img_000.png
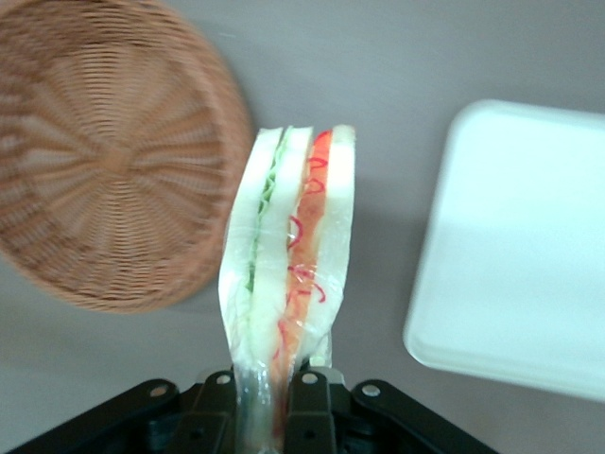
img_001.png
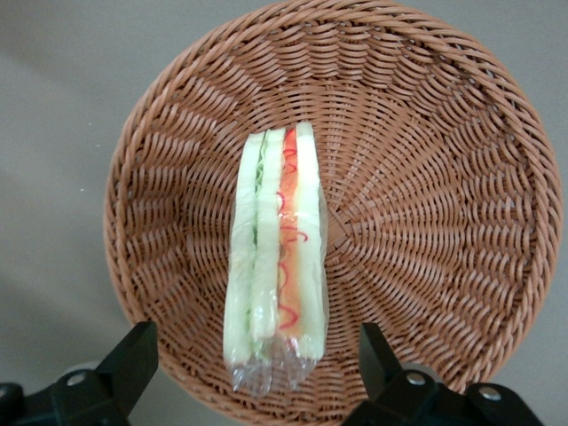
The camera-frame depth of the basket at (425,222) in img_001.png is 25.8 centimetres.
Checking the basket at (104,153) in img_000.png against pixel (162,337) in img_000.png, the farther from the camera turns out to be pixel (162,337) in img_000.png.
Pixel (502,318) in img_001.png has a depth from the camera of 23.1 centimetres.
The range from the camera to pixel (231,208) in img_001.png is 26.6 centimetres.
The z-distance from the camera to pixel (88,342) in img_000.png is 44.1 centimetres.
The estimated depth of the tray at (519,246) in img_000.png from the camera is 35.4 centimetres.
